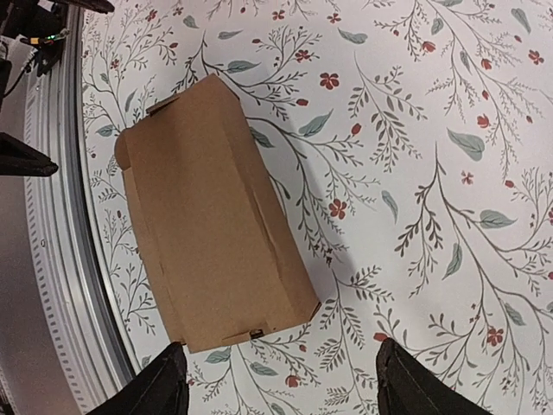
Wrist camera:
Of pixel (54, 140) and pixel (114, 204), the more remote from the camera is pixel (54, 140).
The distance from the camera to pixel (148, 296) is 256 mm.
Measured from the camera, the farther of pixel (483, 82) and pixel (277, 17) is pixel (277, 17).
The vector from pixel (54, 140) to pixel (188, 41) has a length of 246 mm.
The distance between the camera and pixel (64, 286) comes out to 296 mm.
